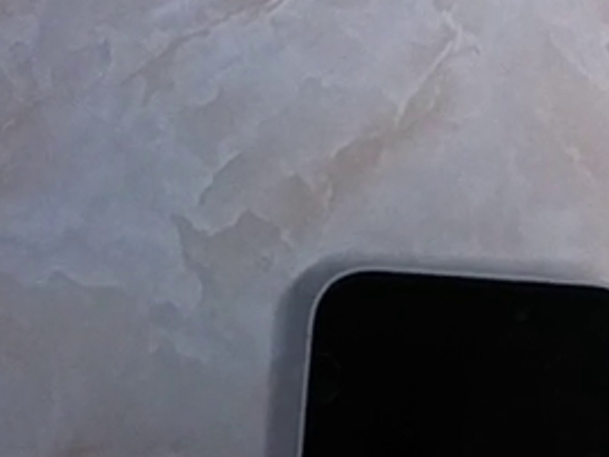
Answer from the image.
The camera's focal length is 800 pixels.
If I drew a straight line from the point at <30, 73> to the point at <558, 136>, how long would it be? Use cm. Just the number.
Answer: 13.0
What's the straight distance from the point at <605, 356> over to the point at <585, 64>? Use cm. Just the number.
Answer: 7.1
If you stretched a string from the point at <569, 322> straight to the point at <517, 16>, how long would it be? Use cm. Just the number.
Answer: 7.6
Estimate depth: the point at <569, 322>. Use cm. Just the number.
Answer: 15.5
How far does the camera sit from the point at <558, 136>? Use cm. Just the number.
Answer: 17.6
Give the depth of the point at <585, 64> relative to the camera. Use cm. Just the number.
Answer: 18.0
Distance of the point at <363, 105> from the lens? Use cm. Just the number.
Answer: 18.3
